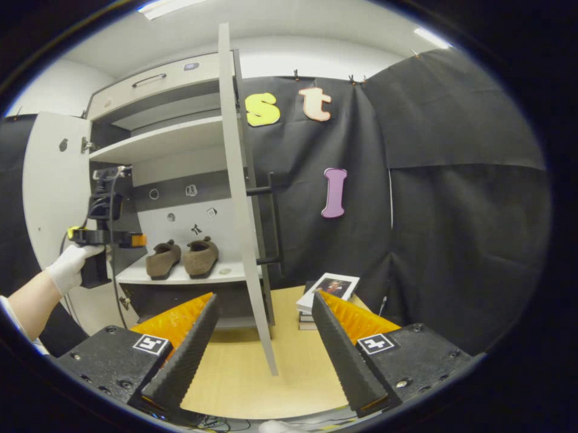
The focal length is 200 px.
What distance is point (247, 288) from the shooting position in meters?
0.698

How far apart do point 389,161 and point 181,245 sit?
4.072ft

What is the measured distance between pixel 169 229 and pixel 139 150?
38.3cm

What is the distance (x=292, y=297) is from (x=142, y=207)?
31.66 inches

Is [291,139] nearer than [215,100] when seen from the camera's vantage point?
No

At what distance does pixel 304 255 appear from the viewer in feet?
3.563

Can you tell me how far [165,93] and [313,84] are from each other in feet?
3.181

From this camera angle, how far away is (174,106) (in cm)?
46.9

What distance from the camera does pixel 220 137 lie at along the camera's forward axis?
0.555 m

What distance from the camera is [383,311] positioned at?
1.196m

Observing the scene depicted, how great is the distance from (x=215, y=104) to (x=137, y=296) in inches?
33.95

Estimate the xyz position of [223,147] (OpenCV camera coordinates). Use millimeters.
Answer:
(-244, -306, 671)

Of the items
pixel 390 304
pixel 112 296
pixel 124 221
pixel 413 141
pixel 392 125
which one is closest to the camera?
pixel 112 296

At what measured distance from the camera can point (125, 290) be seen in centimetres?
41.5

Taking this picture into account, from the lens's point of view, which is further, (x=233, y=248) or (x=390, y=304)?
(x=390, y=304)

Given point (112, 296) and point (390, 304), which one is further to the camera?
point (390, 304)

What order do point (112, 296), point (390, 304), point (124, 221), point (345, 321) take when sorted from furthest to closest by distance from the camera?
point (390, 304), point (124, 221), point (112, 296), point (345, 321)

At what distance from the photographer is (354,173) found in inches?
41.67

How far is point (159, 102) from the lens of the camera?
1.298ft

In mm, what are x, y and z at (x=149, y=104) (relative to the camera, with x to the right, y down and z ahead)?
(-418, -414, 384)

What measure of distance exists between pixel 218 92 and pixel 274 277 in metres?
1.068

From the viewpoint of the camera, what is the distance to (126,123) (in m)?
0.438

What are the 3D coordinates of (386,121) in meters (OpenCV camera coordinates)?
(0.634, -0.665, 0.944)
